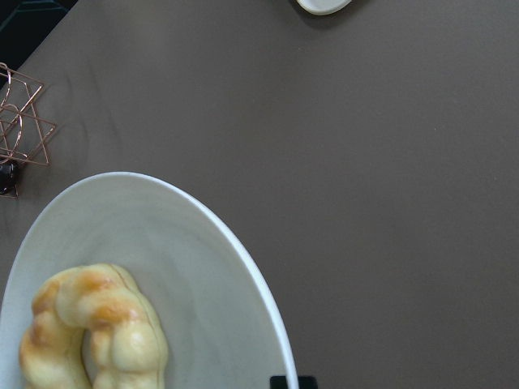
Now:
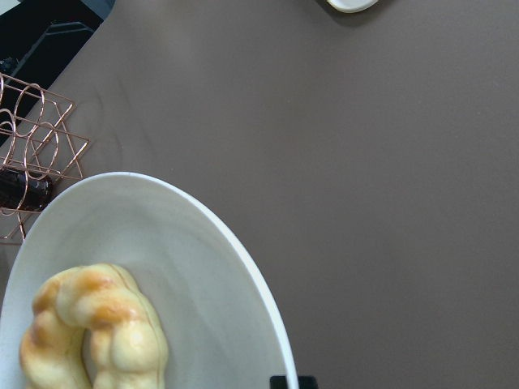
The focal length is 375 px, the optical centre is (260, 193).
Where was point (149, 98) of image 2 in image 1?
[118, 86]
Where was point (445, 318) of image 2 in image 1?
[386, 330]
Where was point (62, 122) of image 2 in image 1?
[31, 104]
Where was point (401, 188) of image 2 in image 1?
[355, 198]
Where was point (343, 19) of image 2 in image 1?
[312, 21]
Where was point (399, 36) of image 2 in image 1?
[365, 44]
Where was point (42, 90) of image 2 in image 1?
[10, 70]
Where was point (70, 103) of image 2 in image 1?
[40, 85]
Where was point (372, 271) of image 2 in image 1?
[322, 278]
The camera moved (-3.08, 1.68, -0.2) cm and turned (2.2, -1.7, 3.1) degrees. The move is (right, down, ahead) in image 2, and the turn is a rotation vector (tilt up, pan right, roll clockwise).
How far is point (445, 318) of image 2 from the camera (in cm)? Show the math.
Same point in image 1: (386, 330)
Lens distortion: small
Without the rotation = (386, 330) rotated by (-2.2, 1.7, -3.1) degrees = (408, 341)
Disparity in x = 408 − 445 = -37 px
Pixels from centre = 408 − 260 = 148 px
Depth = (focal length × move right − pixels from centre × move ahead) / disparity = (375 × (-3.08) − 148 × (-0.2)) / (-37) = (-1155 − (-29.6)) / (-37) = -1125.4 / (-37) = 30.4 cm
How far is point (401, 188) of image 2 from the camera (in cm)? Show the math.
Same point in image 1: (355, 198)
Lens distortion: small
Without the rotation = (355, 198) rotated by (-2.2, 1.7, -3.1) degrees = (368, 207)
Disparity in x = 368 − 401 = -33 px
Pixels from centre = 368 − 260 = 108 px
Depth = (focal length × move right − pixels from centre × move ahead) / disparity = (375 × (-3.08) − 108 × (-0.2)) / (-33) = (-1155 − (-21.6)) / (-33) = -1133.4 / (-33) = 34.3 cm
